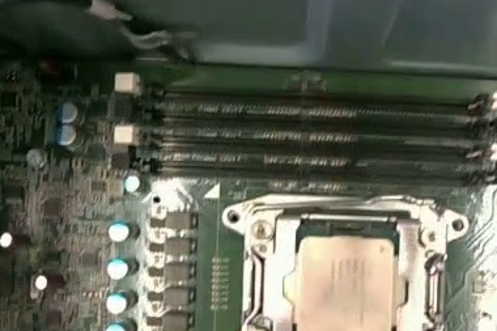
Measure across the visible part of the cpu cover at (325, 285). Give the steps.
Actual size ≈ 8.2 cm
Opposite edges: (242, 283), (442, 290)
Size in the image = √((442 - 242)² + (290 - 283)²) = 200 px
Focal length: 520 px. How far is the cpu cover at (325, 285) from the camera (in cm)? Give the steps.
Distance from the camera = focal length · actual size / size in the image = 520 · 8.2 / 200 = 21.3 cm
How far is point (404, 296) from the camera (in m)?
0.213
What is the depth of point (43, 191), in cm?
21.3
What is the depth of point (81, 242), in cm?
21.3
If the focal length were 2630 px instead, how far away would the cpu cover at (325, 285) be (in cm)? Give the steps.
Distance from the camera = focal length · actual size / size in the image = 2630 · 8.2 / 200 = 107.8 cm
